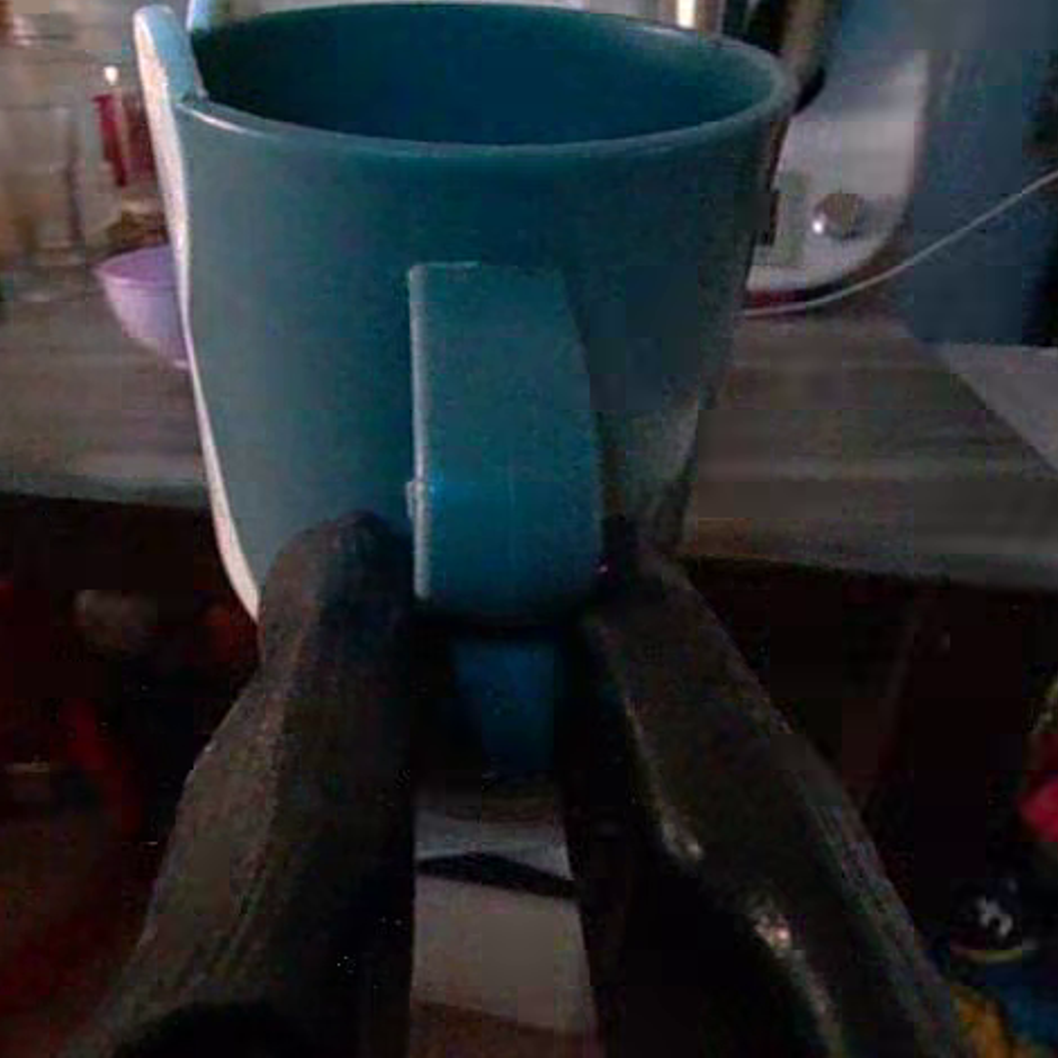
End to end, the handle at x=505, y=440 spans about 32 millimeters.
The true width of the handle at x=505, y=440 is 15 millimeters.
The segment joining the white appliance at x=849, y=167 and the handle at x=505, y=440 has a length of 699 millimeters.
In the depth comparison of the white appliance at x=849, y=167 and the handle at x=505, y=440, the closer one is the handle.
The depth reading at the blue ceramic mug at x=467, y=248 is 82 millimeters.
